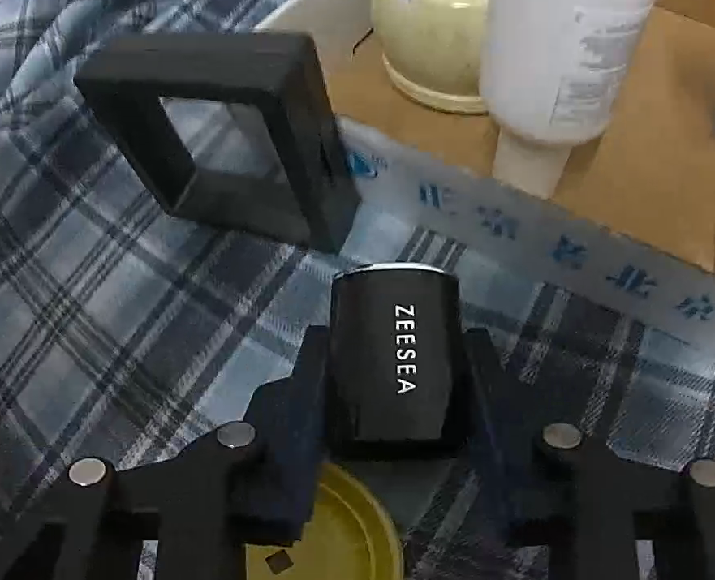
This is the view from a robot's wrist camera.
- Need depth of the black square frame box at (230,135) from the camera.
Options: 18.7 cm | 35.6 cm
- 18.7 cm
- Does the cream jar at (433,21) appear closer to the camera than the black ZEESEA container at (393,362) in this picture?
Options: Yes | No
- No
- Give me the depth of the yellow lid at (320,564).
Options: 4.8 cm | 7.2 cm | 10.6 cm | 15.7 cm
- 10.6 cm
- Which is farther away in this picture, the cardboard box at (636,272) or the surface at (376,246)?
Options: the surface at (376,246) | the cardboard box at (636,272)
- the surface at (376,246)
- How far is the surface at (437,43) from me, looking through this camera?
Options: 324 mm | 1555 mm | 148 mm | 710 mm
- 148 mm
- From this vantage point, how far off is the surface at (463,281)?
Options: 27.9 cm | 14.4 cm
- 14.4 cm
